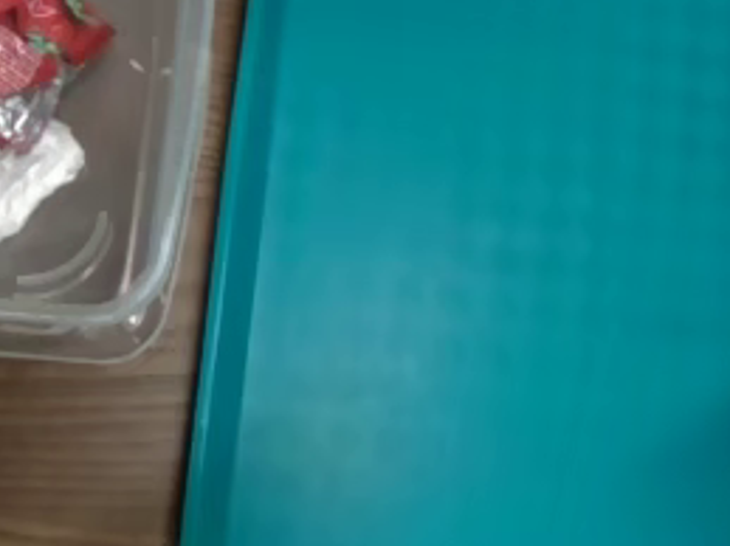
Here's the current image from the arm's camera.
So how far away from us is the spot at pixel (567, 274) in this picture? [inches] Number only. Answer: 14.0
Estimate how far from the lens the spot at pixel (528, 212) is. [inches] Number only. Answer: 14.0
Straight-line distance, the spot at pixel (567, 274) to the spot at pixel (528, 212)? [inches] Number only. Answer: 1.1
